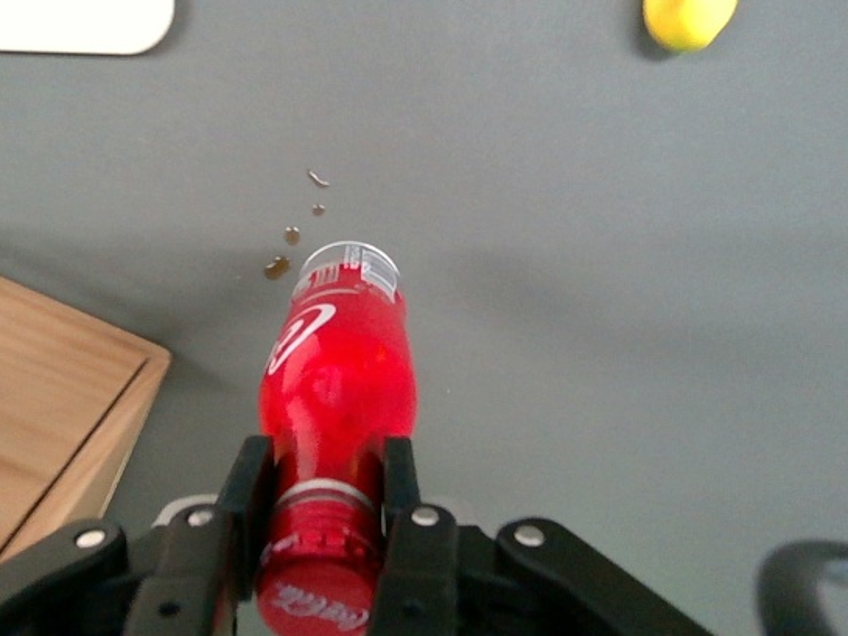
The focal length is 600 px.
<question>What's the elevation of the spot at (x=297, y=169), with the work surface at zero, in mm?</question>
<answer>Relative to the work surface, the height of the spot at (x=297, y=169) is 0 mm.</answer>
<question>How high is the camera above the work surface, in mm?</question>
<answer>The lens's height over the work surface is 427 mm.</answer>
